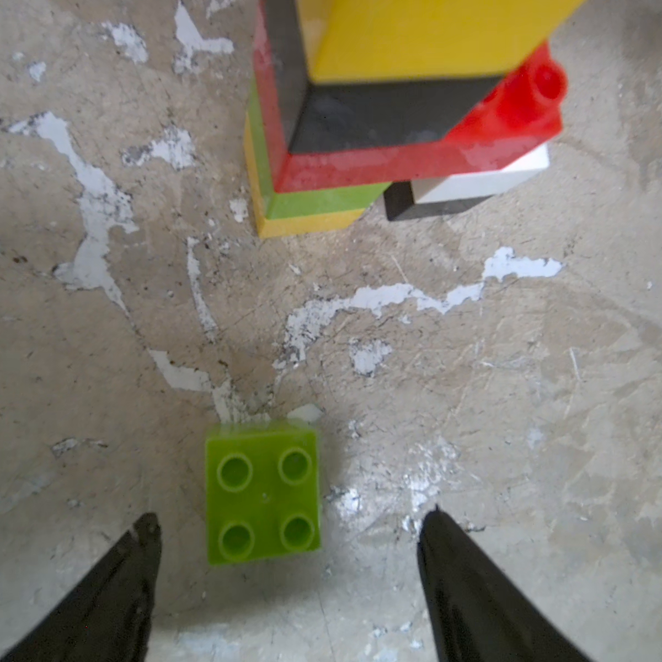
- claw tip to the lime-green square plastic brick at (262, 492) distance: 0.014 m
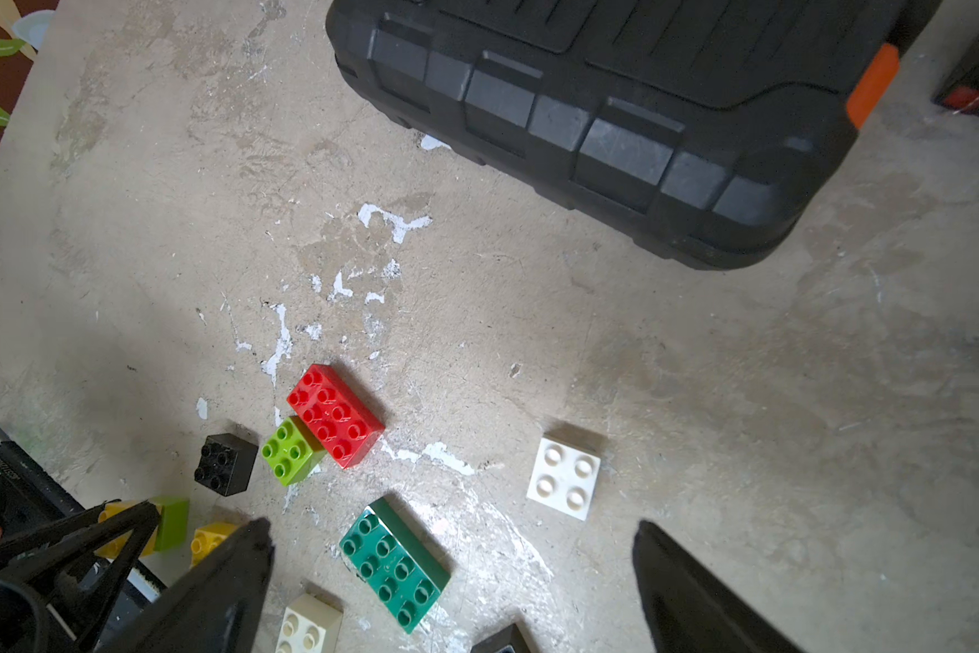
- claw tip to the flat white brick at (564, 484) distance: 0.127 m
